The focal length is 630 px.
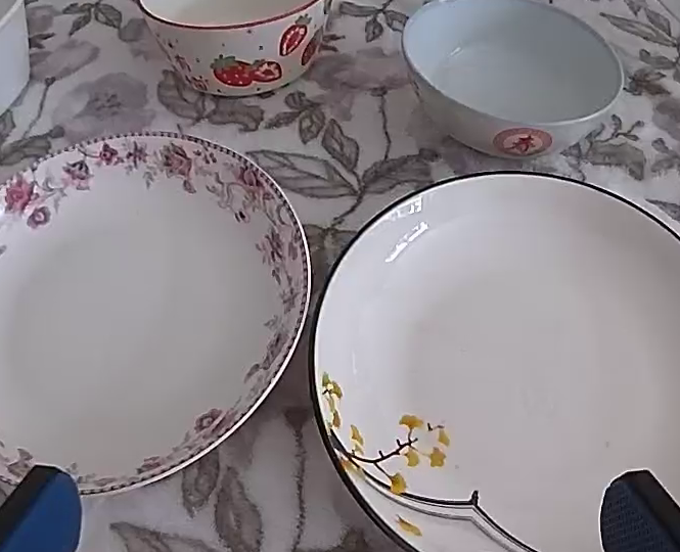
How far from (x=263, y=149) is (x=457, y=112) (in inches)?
4.17

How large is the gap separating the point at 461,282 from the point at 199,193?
130mm

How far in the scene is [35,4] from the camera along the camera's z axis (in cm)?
43.0

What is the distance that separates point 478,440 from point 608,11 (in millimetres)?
346

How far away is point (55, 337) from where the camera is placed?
259 mm

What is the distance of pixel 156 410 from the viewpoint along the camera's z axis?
0.240 meters

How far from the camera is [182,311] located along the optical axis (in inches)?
10.49

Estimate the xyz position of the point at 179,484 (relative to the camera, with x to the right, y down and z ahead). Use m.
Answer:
(-0.061, 0.079, 0.225)

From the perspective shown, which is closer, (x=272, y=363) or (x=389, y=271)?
(x=272, y=363)

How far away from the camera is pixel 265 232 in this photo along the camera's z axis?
0.908ft

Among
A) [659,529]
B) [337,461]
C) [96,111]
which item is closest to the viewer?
[659,529]

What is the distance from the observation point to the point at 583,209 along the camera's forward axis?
0.272 metres

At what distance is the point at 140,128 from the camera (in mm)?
336

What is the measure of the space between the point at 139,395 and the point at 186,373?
22 mm

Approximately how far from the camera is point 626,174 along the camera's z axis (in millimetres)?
313

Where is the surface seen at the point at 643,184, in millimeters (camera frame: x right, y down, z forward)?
(164, -50, 309)

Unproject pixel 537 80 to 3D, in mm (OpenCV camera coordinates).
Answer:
(108, -107, 321)

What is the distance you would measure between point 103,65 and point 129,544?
298 millimetres

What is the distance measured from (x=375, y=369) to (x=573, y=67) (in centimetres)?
19.9

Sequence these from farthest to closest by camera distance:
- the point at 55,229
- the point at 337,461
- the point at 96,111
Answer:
1. the point at 96,111
2. the point at 55,229
3. the point at 337,461

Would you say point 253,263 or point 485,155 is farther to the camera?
point 485,155

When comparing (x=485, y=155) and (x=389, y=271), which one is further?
(x=485, y=155)

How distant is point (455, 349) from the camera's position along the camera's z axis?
0.255 m
